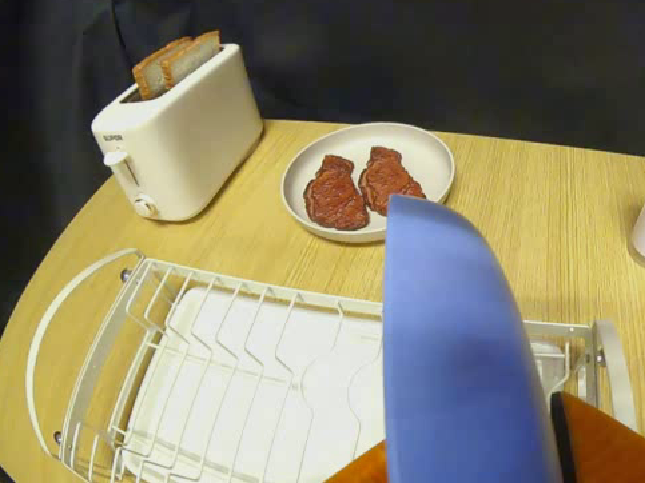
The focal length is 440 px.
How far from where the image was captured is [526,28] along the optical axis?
1.423 feet

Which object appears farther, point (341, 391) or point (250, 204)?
point (250, 204)

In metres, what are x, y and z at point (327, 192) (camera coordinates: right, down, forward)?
(0.004, -0.058, 0.465)

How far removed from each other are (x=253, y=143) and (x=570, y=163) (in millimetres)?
414

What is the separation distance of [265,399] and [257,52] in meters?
0.60

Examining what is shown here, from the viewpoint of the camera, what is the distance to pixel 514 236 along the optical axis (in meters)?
0.38

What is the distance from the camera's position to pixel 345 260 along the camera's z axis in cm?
41.3

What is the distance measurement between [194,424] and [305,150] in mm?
357

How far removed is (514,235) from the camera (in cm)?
38.5

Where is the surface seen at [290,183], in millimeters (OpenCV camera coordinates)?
(-38, -72, 487)

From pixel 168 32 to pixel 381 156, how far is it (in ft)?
1.90

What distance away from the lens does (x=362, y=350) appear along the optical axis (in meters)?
0.33

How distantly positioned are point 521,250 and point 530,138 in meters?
0.28

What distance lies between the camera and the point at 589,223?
0.37m

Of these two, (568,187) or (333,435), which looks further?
(568,187)

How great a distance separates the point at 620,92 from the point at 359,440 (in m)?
0.54

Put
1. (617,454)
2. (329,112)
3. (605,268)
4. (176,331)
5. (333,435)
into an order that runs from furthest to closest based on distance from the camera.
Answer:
(329,112), (176,331), (605,268), (333,435), (617,454)

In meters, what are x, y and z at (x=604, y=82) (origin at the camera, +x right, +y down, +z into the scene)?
(0.335, -0.237, 0.430)

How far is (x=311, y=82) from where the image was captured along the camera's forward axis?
669mm

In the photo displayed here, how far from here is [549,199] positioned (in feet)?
1.34

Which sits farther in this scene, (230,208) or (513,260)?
(230,208)

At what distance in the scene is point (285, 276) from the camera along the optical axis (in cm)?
41.8

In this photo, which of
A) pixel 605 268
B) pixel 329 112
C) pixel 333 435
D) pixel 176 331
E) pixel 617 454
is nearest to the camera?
pixel 617 454
